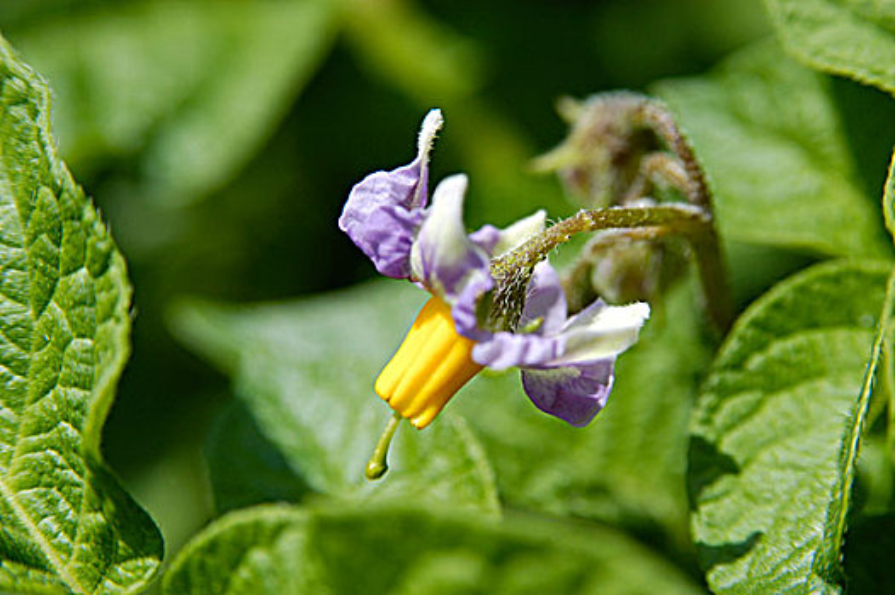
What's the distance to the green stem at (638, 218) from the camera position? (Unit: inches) approx. 3.8 inches
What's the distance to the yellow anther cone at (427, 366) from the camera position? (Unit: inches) approx. 3.6 inches
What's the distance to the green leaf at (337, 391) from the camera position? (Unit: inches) approx. 4.9 inches
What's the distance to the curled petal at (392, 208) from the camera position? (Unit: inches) approx. 3.5 inches
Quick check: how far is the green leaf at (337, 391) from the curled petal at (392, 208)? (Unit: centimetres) approx. 3.6 centimetres
